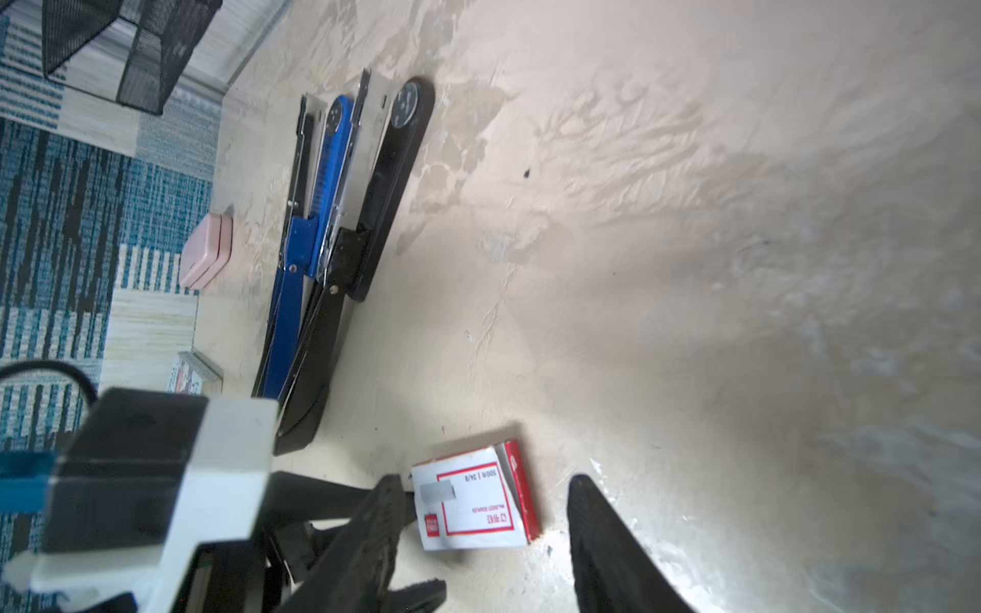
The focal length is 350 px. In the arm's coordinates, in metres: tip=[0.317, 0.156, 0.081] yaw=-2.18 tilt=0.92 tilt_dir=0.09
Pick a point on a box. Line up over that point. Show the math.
Box: at (475, 509)
Going straight down, the gripper lands at: (583, 455)
Error right in the image ≈ -0.054 m
Error up in the image ≈ -0.028 m
Image right, in the arm's axes = (cos(yaw), sin(yaw)) = (cos(-2.18), sin(-2.18)) = (-0.572, -0.820)
Image up, in the arm's axes = (-sin(yaw), cos(yaw)) = (0.820, -0.572)
Move = error right * image right + error up * image up = -0.054 * (-0.572, -0.820) + (-0.028) * (0.820, -0.572) = (0.008, 0.060) m
New position = tip + move = (0.317, 0.156) + (0.008, 0.060) = (0.325, 0.216) m
Distance to move = sqrt(0.008^2 + 0.060^2) = 0.061 m
Lined up already (within 0.02 m)? 0.061 >= 0.02, so no
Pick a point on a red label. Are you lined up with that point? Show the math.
Red label: at (430, 518)
Going straight down, the gripper lands at: (583, 455)
Error right in the image ≈ -0.084 m
Error up in the image ≈ -0.038 m
Image right, in the arm's axes = (cos(yaw), sin(yaw)) = (cos(-2.18), sin(-2.18)) = (-0.572, -0.820)
Image up, in the arm's axes = (-sin(yaw), cos(yaw)) = (0.820, -0.572)
Move = error right * image right + error up * image up = -0.084 * (-0.572, -0.820) + (-0.038) * (0.820, -0.572) = (0.017, 0.091) m
New position = tip + move = (0.317, 0.156) + (0.017, 0.091) = (0.334, 0.247) m
Distance to move = sqrt(0.017^2 + 0.091^2) = 0.093 m
Lined up (within 0.02 m)? 0.093 >= 0.02, so no
